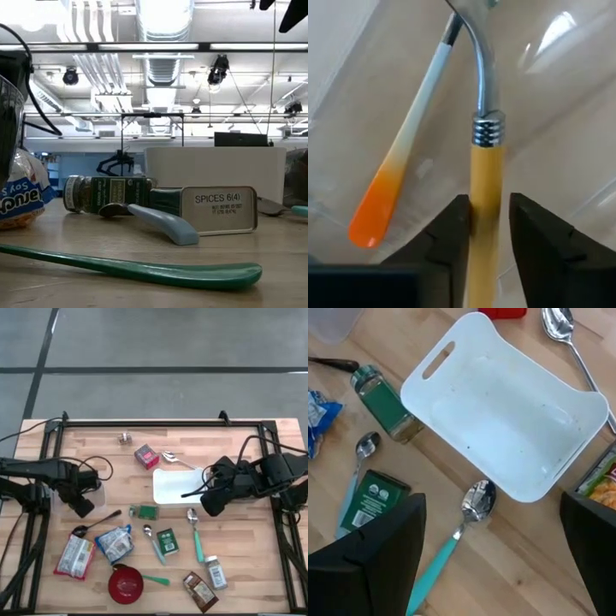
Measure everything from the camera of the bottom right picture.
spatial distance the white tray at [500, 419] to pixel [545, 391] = 6.8 cm
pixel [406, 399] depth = 31.2 cm
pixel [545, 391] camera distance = 35.1 cm
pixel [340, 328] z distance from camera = 44.0 cm
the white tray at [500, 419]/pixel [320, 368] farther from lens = Pixel [320, 368]
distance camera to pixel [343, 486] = 39.7 cm
